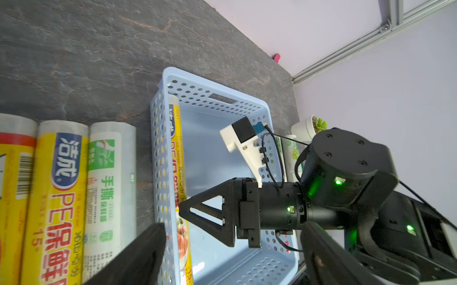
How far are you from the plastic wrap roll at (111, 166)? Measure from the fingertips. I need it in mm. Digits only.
158

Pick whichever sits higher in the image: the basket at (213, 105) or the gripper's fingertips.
The basket at (213, 105).

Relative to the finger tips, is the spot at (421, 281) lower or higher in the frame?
Lower.

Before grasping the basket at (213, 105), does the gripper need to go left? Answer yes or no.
Yes.

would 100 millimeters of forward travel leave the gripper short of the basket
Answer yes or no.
Yes.

